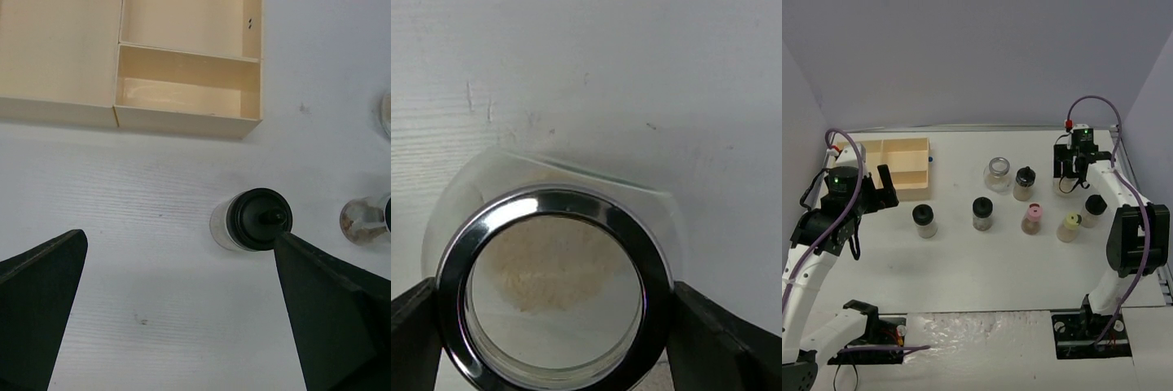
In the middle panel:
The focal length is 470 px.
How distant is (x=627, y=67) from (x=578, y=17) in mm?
36

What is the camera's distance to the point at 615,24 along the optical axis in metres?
0.252

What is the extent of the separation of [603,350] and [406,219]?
12.4 centimetres

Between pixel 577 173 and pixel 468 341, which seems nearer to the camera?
pixel 468 341

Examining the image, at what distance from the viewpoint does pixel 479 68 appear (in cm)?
24.2

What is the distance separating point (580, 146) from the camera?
0.253 meters

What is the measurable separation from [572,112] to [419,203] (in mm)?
95

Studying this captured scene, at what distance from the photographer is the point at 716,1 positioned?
25.9 cm

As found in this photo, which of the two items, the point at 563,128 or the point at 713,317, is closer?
the point at 713,317

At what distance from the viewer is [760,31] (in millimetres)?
264

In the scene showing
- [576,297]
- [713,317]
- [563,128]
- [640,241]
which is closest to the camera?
[713,317]

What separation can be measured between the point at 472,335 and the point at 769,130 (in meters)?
0.209

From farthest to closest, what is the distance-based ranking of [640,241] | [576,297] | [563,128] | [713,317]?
[563,128]
[576,297]
[640,241]
[713,317]

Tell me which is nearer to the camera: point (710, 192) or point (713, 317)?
point (713, 317)

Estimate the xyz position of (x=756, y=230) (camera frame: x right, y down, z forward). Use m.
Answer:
(0.097, 0.020, 0.272)

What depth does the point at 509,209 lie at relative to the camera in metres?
0.125

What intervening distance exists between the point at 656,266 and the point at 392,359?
0.071 metres

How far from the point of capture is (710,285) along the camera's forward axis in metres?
0.270

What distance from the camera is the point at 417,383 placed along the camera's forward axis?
0.114 metres

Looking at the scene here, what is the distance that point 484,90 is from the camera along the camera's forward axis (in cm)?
24.4

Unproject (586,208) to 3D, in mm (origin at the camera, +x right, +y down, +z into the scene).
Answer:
(0, 3, 126)

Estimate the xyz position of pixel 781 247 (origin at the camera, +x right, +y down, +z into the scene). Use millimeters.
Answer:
(113, 31, 275)

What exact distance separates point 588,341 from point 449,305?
0.397ft
